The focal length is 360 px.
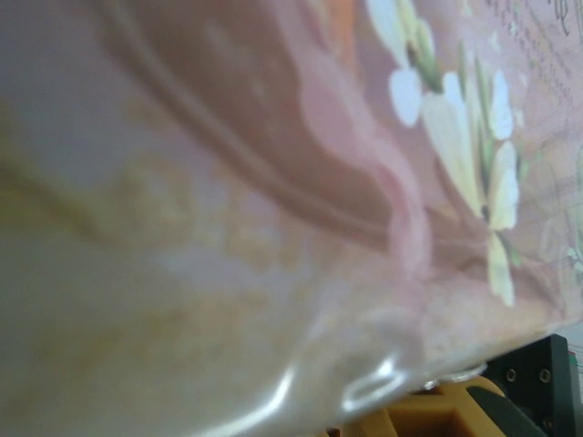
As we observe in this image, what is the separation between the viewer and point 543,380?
0.13m

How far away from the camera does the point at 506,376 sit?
0.14 m

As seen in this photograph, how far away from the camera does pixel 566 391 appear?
0.13 m

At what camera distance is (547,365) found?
132mm

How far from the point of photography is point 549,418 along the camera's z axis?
12.4 centimetres

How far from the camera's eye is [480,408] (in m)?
0.06

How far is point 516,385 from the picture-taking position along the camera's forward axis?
13.9 centimetres

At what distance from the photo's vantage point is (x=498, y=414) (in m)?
0.06
